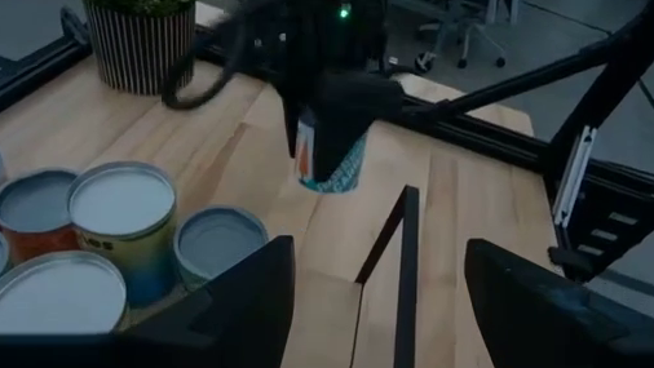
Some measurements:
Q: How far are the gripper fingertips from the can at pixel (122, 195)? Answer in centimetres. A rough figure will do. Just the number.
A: 25
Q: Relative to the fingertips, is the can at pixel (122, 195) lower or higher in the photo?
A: higher
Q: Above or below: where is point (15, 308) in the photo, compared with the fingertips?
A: below
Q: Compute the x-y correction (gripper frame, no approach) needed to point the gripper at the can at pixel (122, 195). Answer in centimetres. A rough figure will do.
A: 17 to the left, 5 down
